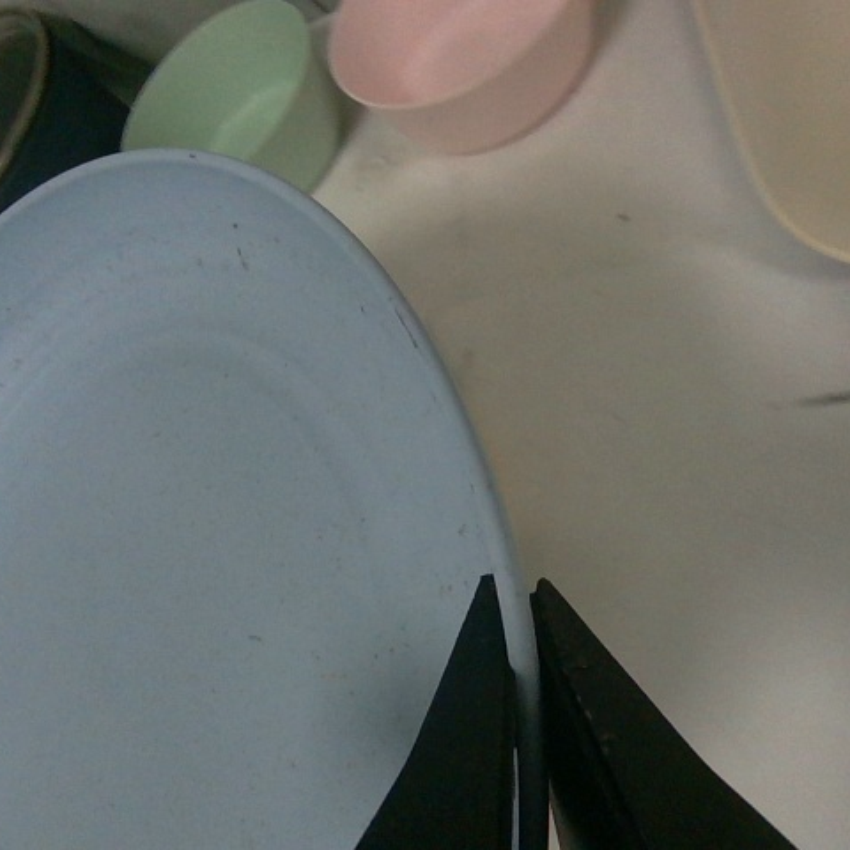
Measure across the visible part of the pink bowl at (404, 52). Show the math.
True size ≈ 10.4 cm
Opposite edges: (333, 77), (579, 77)
Size in the image = 579 - 333 = 246 px
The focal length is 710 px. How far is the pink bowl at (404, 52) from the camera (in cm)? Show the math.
Depth = focal length × true size / size in the image = 710 × 10.4 / 246 = 30.0 cm
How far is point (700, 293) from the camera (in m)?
0.24
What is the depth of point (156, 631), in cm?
14.9
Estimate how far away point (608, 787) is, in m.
0.06
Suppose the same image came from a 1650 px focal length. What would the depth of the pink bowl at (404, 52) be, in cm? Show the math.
Depth = focal length × true size / size in the image = 1650 × 10.4 / 246 = 69.8 cm
